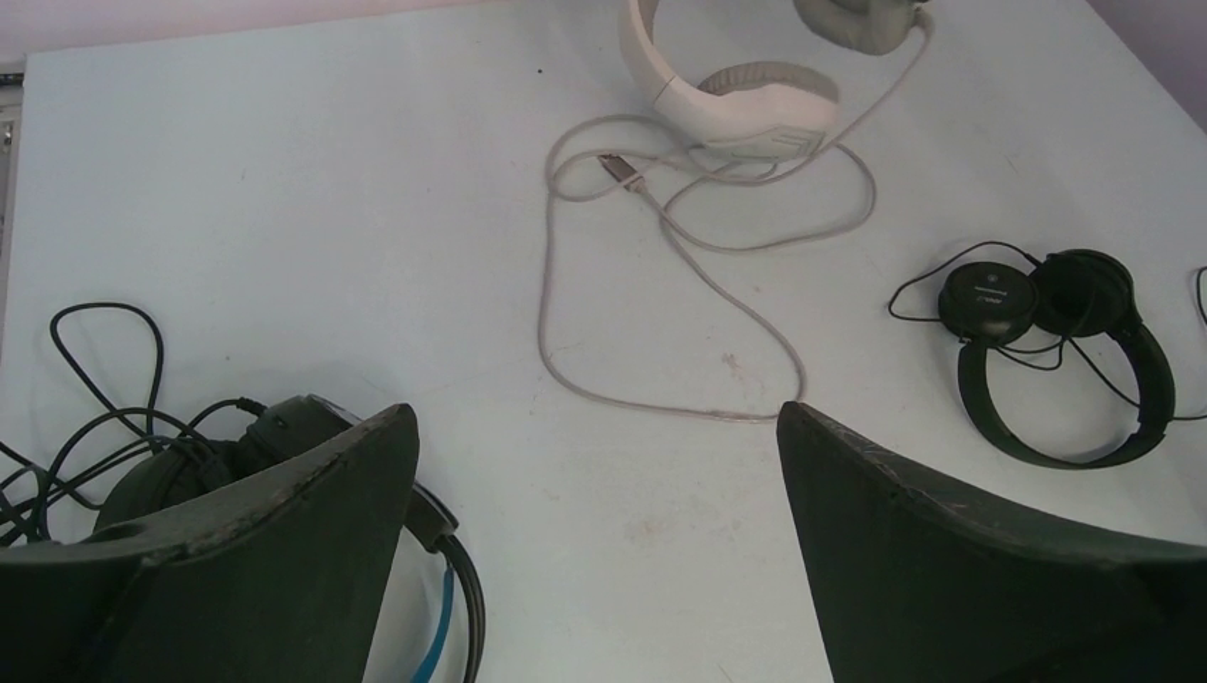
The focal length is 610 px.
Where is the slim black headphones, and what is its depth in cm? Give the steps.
Position in the image: (1071, 299)
Endpoints: (968, 412), (1134, 289)
Size in pixels = sqrt((1134 - 968)^2 + (412 - 289)^2) = 207 px
Real size: about 16.1 cm
Depth = focal length * real size / size in pixels = 610 * 16.1 / 207 = 47.4 cm
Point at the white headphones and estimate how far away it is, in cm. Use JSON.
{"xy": [760, 110], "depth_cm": 43.3}
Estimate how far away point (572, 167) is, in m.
0.539
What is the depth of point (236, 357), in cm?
43.7
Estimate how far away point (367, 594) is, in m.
0.116
